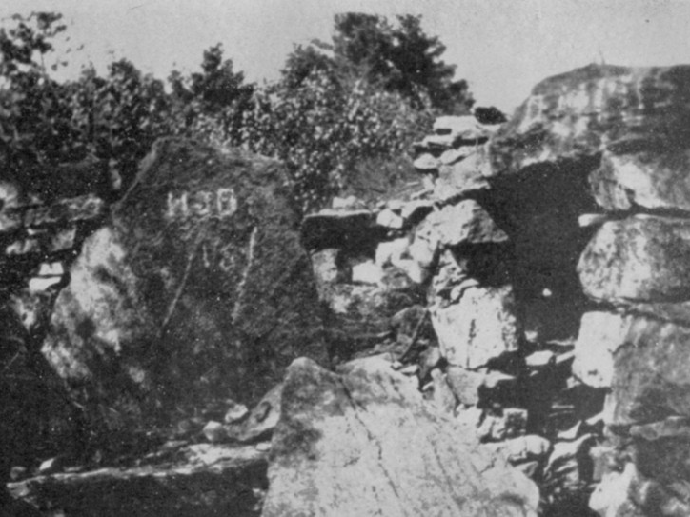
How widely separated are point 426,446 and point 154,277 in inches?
57.2

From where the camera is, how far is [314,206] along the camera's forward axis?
1012 centimetres

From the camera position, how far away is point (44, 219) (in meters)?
3.40

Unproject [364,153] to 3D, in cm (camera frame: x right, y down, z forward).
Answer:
(30, -163, 1064)

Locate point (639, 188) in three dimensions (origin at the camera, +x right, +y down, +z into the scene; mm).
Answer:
(1179, -279, 2757)

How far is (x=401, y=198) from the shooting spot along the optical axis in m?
4.43

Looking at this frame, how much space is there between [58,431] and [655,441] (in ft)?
8.34

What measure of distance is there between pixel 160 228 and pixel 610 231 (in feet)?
6.52

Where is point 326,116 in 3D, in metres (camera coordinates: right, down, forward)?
(-0.29, -2.20, 10.65)

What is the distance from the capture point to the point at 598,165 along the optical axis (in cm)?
295

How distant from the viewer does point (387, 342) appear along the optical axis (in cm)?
359

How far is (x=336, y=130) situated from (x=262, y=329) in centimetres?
770

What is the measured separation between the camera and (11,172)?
3538 mm

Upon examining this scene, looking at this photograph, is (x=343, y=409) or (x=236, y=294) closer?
(x=343, y=409)

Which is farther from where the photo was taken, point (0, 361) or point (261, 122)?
point (261, 122)

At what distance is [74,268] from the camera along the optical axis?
321cm

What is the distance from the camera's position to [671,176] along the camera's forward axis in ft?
8.80

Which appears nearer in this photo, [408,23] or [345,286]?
[345,286]

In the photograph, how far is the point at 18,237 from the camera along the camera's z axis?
3407 millimetres

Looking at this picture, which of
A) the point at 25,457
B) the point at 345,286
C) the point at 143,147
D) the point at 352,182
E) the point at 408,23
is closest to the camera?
the point at 25,457

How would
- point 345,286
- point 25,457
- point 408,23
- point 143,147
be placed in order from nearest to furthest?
1. point 25,457
2. point 345,286
3. point 143,147
4. point 408,23

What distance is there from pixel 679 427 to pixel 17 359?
2.84 metres

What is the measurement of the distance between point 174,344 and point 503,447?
1.61 meters
